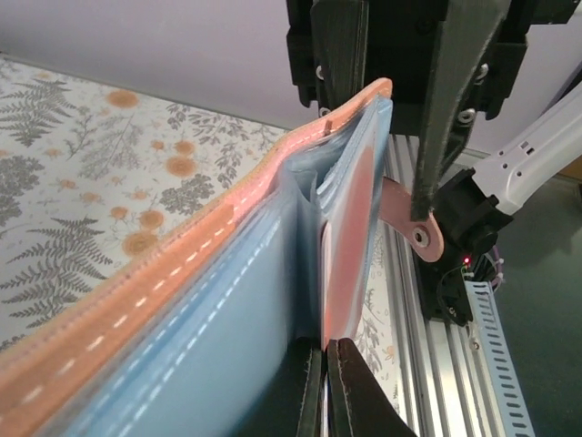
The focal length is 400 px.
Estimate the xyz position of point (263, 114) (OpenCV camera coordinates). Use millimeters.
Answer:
(-51, -194, 739)

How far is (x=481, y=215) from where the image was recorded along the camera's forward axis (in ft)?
1.45

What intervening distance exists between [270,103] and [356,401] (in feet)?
2.42

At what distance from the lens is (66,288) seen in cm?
42.8

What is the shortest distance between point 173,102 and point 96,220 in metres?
0.27

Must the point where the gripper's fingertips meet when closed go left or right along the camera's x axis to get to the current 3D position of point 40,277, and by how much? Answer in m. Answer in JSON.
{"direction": "left", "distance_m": 0.271}

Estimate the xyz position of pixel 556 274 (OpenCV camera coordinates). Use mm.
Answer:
(432, 91, 609)

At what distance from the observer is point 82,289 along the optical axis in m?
0.43

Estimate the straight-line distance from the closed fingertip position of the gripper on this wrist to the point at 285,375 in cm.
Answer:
2.6

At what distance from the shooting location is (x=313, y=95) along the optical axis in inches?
7.76

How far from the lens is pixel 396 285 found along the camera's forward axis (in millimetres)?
530

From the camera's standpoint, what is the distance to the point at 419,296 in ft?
1.72

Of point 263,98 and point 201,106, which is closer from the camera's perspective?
point 201,106

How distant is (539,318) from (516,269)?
0.08 meters

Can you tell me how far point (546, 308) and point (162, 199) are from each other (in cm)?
57.4

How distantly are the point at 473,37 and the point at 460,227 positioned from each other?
0.37 metres

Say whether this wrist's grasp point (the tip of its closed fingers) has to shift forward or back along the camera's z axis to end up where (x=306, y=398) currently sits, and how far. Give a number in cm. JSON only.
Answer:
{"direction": "back", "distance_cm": 2.9}

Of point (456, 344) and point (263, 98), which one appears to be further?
point (263, 98)

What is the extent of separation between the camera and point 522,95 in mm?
700

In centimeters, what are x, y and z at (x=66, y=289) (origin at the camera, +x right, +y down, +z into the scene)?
(-23.5, 7.4, 42.8)

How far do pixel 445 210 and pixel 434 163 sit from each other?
15.23 inches

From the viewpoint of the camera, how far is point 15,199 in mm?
483

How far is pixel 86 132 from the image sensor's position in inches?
22.86

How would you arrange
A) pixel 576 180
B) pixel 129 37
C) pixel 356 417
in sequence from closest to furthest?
pixel 356 417, pixel 129 37, pixel 576 180

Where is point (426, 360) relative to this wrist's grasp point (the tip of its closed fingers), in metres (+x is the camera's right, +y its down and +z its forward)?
(0.154, 0.137, 0.367)

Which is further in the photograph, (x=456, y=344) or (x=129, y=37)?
(x=129, y=37)

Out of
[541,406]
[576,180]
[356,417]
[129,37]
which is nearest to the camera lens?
[356,417]
